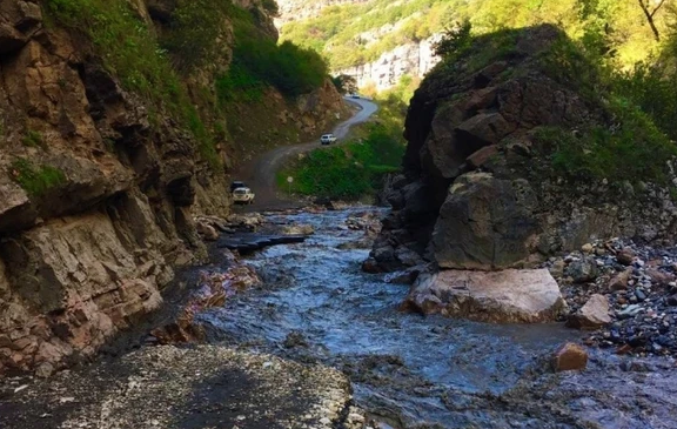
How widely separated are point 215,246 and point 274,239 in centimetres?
385

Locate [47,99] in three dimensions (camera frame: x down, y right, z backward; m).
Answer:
(-2.85, -7.19, -14.90)

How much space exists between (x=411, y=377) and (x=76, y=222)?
875 centimetres

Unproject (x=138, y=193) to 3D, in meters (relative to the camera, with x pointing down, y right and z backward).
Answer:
(-0.68, -6.41, -19.28)

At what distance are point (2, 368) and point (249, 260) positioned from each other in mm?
15220

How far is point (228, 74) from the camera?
6967 centimetres

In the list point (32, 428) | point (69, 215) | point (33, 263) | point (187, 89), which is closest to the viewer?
point (32, 428)

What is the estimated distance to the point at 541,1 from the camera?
129 feet

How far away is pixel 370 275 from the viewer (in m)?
23.0

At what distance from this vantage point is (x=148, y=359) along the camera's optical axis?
1159 cm

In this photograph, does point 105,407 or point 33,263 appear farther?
point 33,263

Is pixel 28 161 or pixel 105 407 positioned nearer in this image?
pixel 105 407

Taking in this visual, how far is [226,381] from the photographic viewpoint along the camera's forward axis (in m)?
10.5

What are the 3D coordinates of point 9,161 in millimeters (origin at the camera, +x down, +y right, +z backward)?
(-1062, -6593, -12104)

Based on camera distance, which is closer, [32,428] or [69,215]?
[32,428]

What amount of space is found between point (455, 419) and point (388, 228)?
17435 millimetres

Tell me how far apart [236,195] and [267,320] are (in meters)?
33.3

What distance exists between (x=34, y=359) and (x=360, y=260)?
55.7 ft

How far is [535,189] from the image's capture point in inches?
783

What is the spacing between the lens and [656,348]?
41.1 feet

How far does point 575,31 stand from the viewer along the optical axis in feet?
121

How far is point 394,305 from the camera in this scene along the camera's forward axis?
1832cm

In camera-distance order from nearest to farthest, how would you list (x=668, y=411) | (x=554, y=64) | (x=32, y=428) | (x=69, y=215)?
(x=32, y=428), (x=668, y=411), (x=69, y=215), (x=554, y=64)
